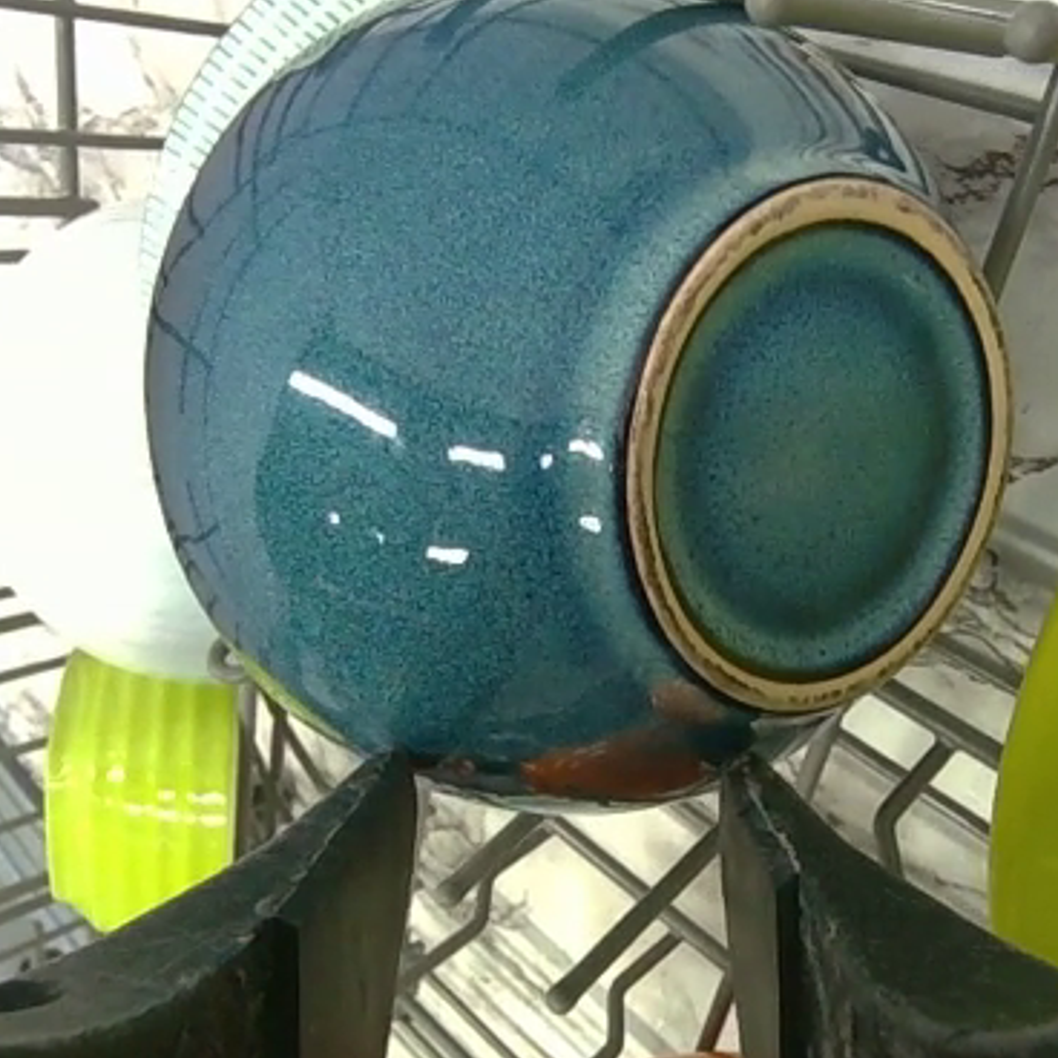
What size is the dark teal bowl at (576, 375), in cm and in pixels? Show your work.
True size ≈ 9.9 cm
Edge pixels: (197, 586), (931, 197)
Size in pixels = √((931 - 197)² + (586 - 197)²) = 831 px
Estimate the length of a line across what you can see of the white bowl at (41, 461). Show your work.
True size ≈ 8.6 cm
Edge pixels: (23, 258), (89, 649)
Size in pixels = √((89 - 23)² + (649 - 258)²) = 397 px
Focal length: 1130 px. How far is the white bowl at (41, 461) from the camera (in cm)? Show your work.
Distance from the camera = focal length × true size / size in pixels = 1130 × 8.6 / 397 = 24.5 cm
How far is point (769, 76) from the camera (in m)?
0.126
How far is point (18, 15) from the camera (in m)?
0.461
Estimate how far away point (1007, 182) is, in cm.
21.3
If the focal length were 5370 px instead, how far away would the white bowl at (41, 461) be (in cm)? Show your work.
Distance from the camera = focal length × true size / size in pixels = 5370 × 8.6 / 397 = 116.3 cm
